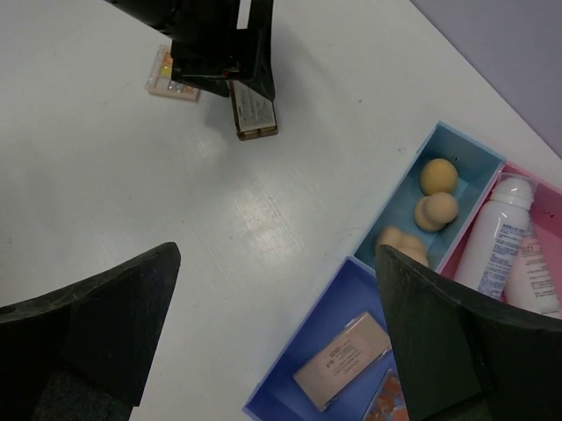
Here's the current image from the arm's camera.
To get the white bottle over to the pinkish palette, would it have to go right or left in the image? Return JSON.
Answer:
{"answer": "left"}
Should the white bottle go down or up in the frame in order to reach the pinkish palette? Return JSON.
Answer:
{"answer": "down"}
